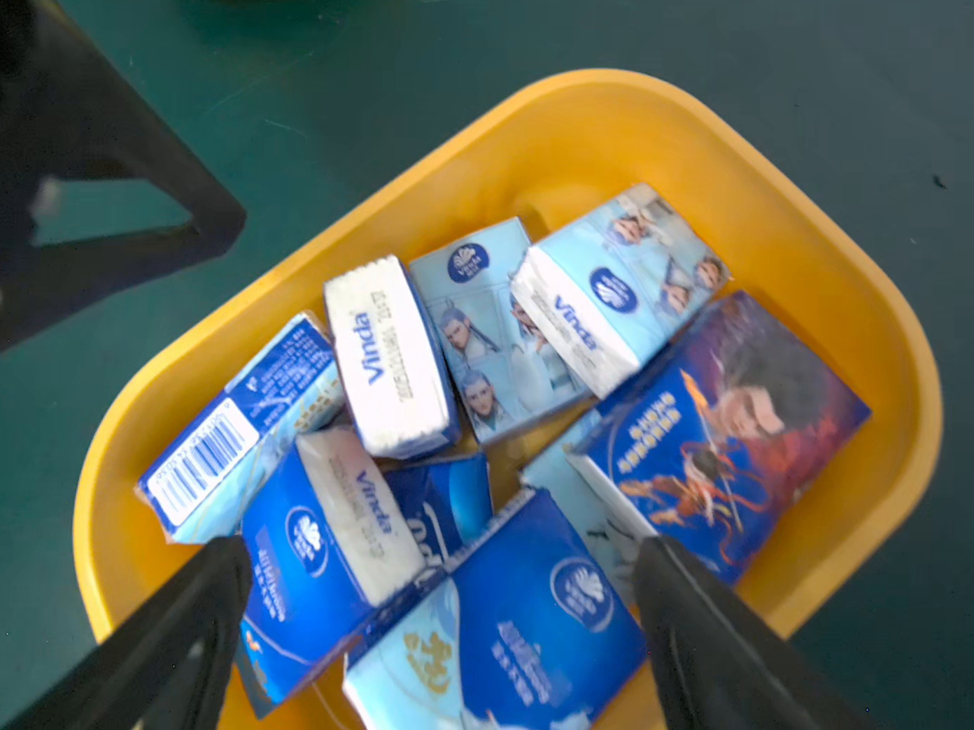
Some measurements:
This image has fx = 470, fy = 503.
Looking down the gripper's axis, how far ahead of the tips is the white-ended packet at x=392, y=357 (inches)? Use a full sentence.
The remaining forward travel before the fingers are even with the white-ended packet at x=392, y=357 is 2.5 inches.
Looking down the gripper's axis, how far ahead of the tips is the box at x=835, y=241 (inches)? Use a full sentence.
The remaining forward travel before the fingers are even with the box at x=835, y=241 is 3.3 inches.
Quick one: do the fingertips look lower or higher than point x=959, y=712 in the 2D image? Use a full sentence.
The fingertips are higher in the 2D image.
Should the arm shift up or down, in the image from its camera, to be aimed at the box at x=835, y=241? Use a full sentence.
In the camera picture, the jaws need to travel toward the box at x=835, y=241 by going up.
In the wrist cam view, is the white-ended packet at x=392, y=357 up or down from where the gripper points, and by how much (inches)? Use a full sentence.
Aligning the fingers with the white-ended packet at x=392, y=357, as seen in the wrist camera, takes a vertical move of 0.3 inches up.
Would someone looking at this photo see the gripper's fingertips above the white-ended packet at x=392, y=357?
No.
